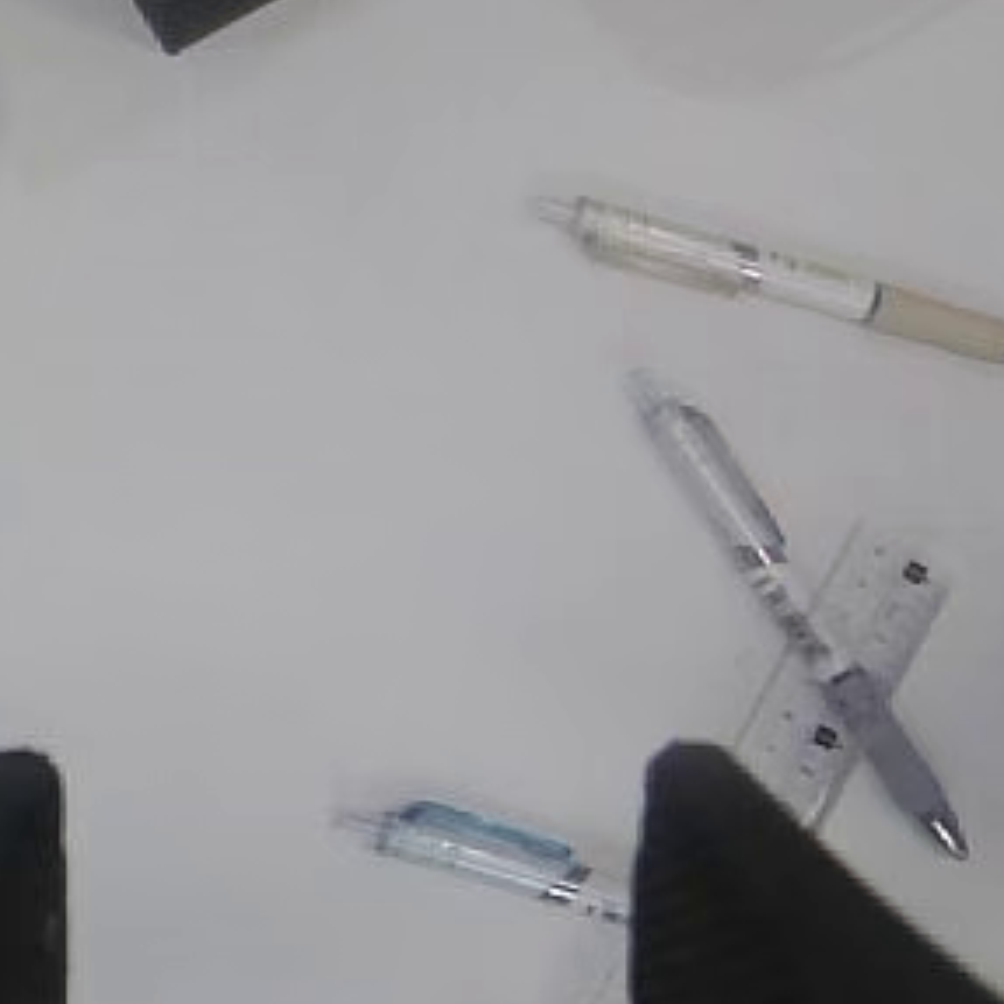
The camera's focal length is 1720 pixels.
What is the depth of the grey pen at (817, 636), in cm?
43.6
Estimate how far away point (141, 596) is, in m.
0.44
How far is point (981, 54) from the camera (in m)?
0.49
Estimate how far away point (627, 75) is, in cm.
47.9
